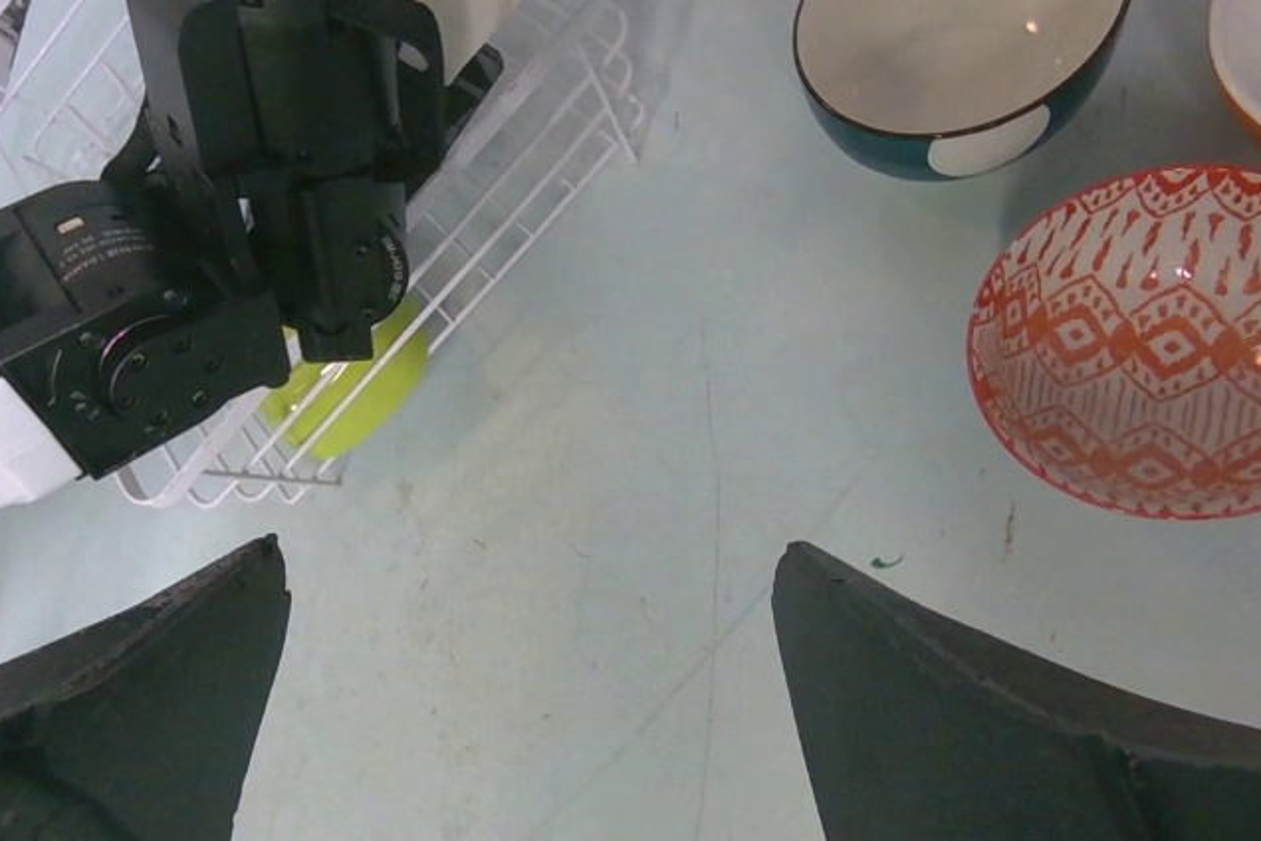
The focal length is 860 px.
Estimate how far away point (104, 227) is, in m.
0.251
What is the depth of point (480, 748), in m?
0.400
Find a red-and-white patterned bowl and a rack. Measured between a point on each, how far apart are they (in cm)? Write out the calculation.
Red-and-white patterned bowl: pixel (1168, 332), depth ≈ 29.9 cm
Rack: pixel (562, 114), depth ≈ 46.2 cm
Gap in the image plane ≈ 25.3 cm
Depth gap = 46.2 - 29.9 = 16.3 cm
Total distance = √(gap in the image plane² + depth gap²) = √(25.3² + 16.3²) = 30.1 cm
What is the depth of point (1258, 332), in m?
0.285
